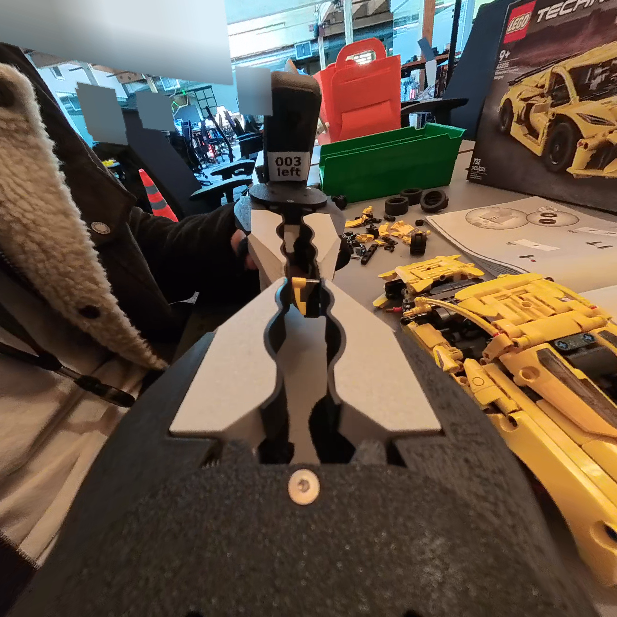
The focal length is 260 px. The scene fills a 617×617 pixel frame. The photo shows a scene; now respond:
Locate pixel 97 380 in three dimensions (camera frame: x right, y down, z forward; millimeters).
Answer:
(-184, 63, 225)

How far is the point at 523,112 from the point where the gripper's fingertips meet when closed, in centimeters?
55.5

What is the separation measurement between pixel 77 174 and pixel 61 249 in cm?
11.2

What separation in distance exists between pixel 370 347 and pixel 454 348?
133 mm

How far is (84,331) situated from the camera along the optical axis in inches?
8.85

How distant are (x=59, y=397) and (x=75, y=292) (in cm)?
8.7

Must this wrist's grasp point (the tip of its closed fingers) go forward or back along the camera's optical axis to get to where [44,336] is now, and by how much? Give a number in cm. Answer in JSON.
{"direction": "forward", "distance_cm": 5.6}

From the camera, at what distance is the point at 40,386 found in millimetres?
198

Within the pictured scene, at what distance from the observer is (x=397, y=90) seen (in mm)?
936

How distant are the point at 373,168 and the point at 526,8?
29.7cm

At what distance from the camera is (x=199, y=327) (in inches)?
11.71

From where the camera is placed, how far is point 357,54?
35.59 inches

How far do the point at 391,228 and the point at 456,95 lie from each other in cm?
125.7

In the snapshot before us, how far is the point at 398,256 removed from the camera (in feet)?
1.254

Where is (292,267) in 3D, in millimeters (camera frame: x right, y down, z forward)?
(-15, -38, 239)

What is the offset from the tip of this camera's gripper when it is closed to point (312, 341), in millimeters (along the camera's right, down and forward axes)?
(5, 51, 124)

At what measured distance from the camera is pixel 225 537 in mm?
43

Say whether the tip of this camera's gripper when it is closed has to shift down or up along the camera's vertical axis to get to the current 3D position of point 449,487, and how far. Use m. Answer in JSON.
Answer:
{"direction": "down", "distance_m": 0.052}

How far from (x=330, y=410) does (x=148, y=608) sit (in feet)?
0.169

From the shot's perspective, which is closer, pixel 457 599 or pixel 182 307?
pixel 457 599

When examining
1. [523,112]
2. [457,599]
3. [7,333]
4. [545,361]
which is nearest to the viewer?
[457,599]

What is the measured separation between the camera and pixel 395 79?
916 millimetres

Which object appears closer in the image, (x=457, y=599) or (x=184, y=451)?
(x=457, y=599)

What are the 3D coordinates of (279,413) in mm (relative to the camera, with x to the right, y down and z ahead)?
(-8, 31, 76)

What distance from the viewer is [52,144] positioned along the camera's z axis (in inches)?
6.72

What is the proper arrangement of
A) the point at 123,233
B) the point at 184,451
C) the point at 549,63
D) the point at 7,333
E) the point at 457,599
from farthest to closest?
the point at 549,63 → the point at 123,233 → the point at 7,333 → the point at 184,451 → the point at 457,599
